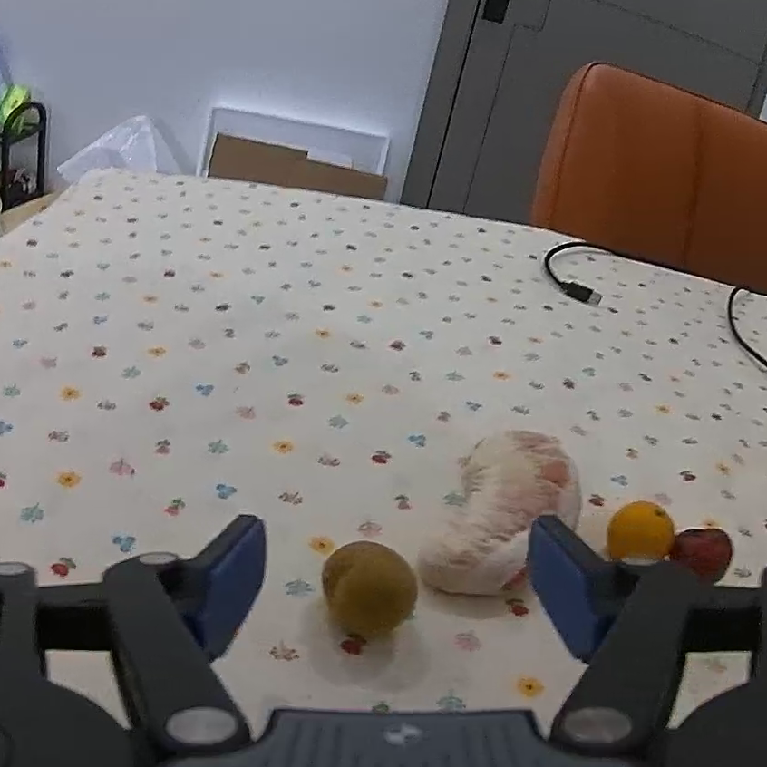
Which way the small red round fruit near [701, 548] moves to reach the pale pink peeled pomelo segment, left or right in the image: left.
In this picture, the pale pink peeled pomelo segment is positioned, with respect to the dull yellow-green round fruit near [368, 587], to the right.
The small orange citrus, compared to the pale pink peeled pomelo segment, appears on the right side in the image.
